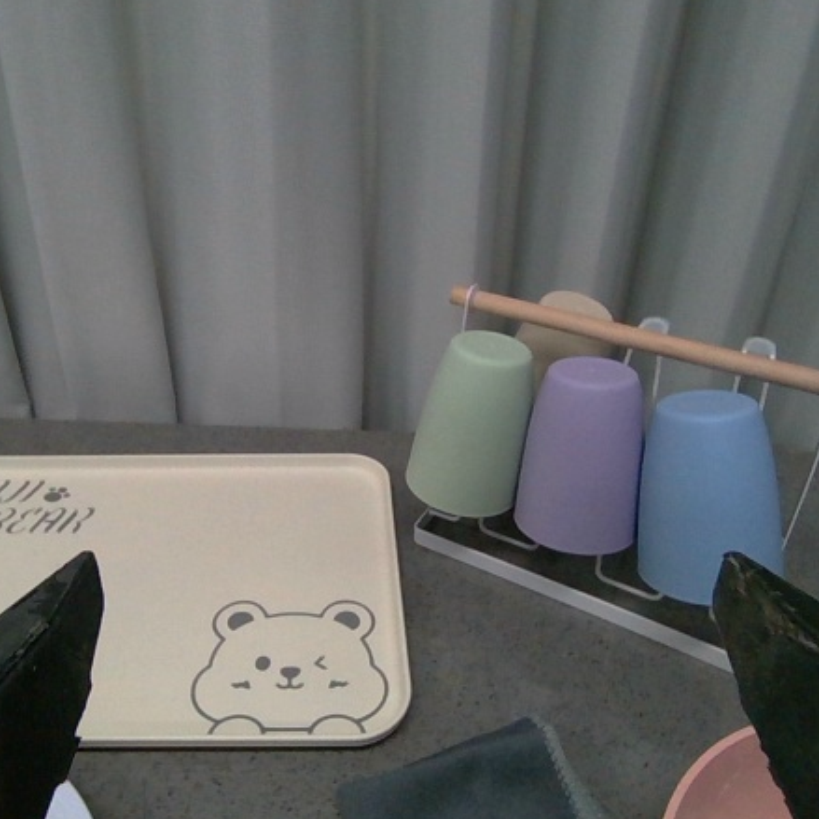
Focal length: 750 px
how far left-right is the pink bowl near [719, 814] relative to the hand
Answer in metres. A rough figure will do. Tell me briefly.
About 0.15m right.

Forward gap along the gripper's pointing direction between gripper tips and the pink bowl? Answer in metres. A rough figure will do. Tell me briefly.
0.10m.

